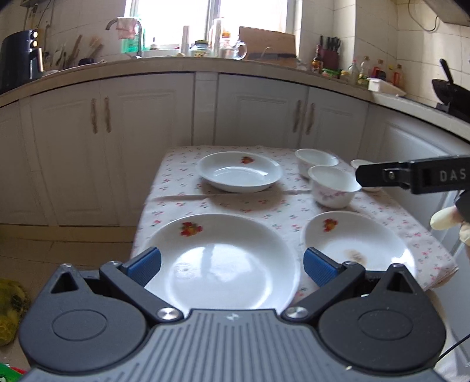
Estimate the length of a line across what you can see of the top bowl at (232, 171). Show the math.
Actual size ~ 17.8 cm
Opposite edges: (196, 169), (281, 175)
Size in pixels = sqrt((281 - 196)**2 + (175 - 169)**2) = 85 px
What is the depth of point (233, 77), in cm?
73.6
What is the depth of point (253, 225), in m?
0.296
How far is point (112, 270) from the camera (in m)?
0.087
